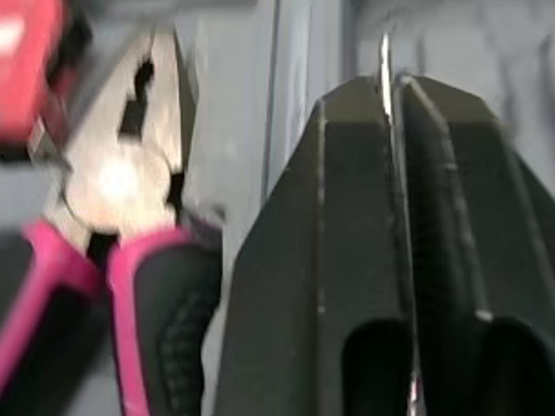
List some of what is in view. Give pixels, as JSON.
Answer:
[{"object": "thin metal shaft", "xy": [386, 70]}]

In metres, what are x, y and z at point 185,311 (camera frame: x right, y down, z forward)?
(-0.015, 0.017, 0.125)

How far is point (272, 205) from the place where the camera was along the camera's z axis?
0.231ft

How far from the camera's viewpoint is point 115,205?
0.144 metres

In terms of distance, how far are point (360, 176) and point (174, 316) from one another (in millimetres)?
65

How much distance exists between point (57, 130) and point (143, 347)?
6.2 cm

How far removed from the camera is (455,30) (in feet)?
0.519

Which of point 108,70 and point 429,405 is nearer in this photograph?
point 429,405

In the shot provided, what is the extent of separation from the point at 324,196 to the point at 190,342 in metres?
0.065

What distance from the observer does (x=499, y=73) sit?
15.0 centimetres

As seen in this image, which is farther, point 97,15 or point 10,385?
point 97,15

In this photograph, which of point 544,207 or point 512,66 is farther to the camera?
point 512,66

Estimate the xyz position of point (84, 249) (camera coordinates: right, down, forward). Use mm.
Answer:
(-36, 7, 140)

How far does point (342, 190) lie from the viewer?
2.64 inches

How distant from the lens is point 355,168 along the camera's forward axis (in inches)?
2.72

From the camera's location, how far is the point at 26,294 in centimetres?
13.1

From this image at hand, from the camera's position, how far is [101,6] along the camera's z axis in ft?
0.596
